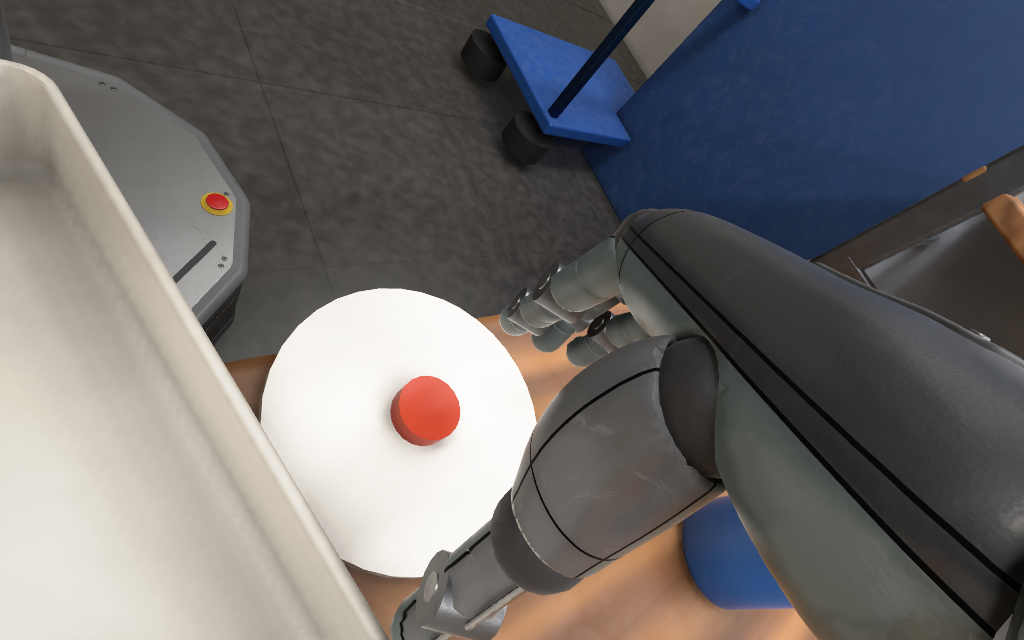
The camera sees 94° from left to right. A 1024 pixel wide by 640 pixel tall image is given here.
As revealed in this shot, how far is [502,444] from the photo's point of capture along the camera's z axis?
285mm

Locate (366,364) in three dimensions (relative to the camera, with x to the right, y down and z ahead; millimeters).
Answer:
(-79, 24, 260)

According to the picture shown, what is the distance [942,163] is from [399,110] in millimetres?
1617

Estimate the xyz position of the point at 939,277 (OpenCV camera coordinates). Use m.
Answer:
(1.231, -0.122, 1.375)

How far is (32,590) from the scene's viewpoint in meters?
0.15

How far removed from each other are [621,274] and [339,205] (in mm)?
1299

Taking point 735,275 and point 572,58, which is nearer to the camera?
point 735,275

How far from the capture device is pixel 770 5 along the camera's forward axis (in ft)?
5.13

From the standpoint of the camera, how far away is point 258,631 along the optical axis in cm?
17.8

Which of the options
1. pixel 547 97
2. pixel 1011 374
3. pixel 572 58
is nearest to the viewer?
pixel 1011 374

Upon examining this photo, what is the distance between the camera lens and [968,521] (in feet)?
0.16

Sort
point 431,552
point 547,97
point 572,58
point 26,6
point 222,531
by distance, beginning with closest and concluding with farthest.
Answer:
1. point 222,531
2. point 431,552
3. point 26,6
4. point 547,97
5. point 572,58

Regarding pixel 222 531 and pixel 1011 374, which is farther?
pixel 222 531

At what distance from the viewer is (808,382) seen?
66mm

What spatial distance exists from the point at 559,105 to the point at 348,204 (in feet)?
2.73

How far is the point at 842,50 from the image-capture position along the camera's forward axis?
4.730ft

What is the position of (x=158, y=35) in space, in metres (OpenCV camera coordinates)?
(-0.899, -0.724, 1.214)

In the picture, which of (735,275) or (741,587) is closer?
(735,275)

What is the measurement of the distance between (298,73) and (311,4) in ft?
1.22

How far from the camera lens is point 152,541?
17.6cm

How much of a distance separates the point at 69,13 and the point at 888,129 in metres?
2.15

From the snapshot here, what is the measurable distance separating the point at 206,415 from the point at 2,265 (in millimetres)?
107

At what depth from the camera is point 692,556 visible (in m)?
0.33
